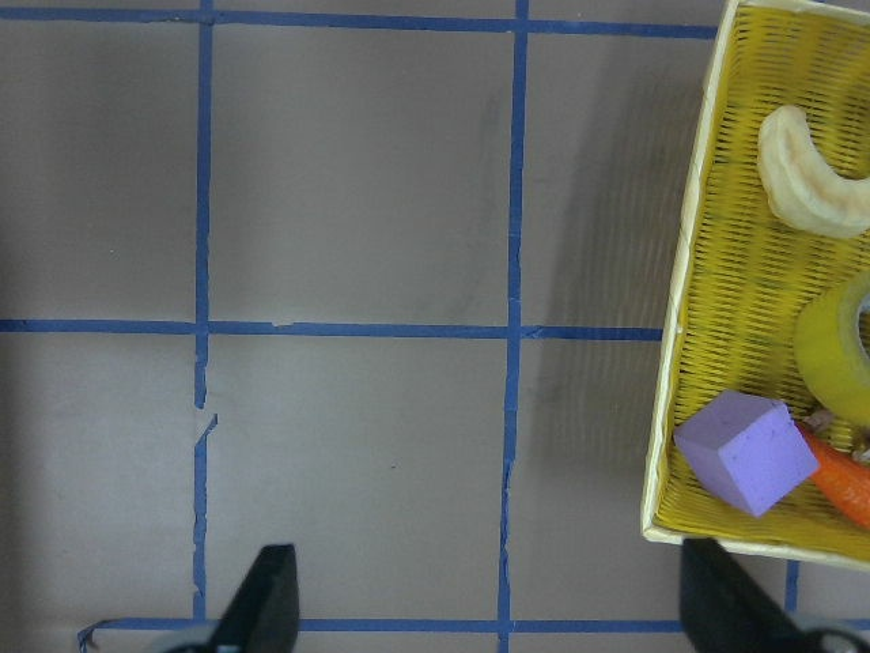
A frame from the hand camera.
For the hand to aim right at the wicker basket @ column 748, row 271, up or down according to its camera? The gripper should go up.
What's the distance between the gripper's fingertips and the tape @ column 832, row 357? roughly 0.388 m
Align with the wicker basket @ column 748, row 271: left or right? The answer is right.
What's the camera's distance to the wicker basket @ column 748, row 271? Around 0.499 m.
